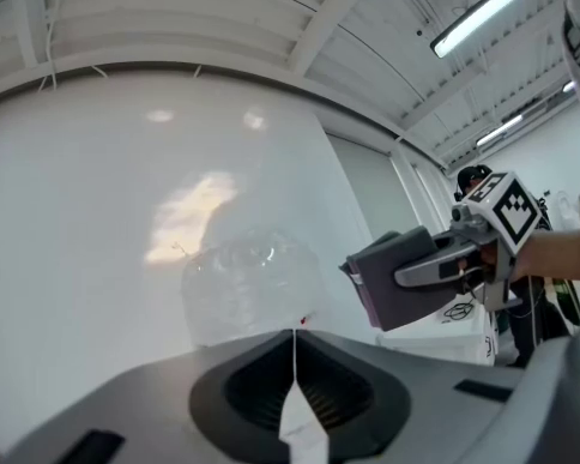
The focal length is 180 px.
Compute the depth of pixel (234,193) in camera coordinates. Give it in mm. About 779mm
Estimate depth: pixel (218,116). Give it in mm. About 921mm
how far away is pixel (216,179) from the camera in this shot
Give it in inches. About 30.3in
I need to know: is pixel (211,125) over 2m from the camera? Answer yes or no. No
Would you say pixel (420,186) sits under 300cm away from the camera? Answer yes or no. Yes
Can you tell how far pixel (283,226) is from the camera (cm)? About 82.9cm
